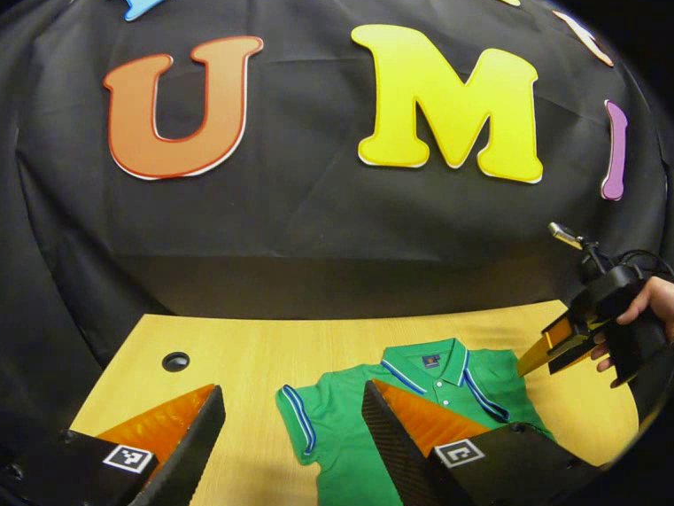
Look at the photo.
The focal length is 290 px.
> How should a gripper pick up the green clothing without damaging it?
Pinch a fold of the fabric gently and lift slowly so it doesn't stretch or snag.
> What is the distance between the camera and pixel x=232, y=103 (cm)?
Pixel x=232, y=103 sits 34.2 cm from the camera.
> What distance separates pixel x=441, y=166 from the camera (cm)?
The camera sees pixel x=441, y=166 at a depth of 39.8 cm.
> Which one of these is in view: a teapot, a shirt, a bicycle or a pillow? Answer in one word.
Shirt
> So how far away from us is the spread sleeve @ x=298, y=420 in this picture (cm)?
The camera sees the spread sleeve @ x=298, y=420 at a depth of 31.8 cm.
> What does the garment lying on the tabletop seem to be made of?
It seems to be made of a soft knitted fabric, such as cotton.
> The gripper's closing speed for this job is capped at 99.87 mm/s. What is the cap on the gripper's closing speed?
99.87 mm/s
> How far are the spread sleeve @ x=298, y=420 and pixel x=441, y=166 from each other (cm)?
Straight-line distance, the spread sleeve @ x=298, y=420 to pixel x=441, y=166: 46.3 cm.
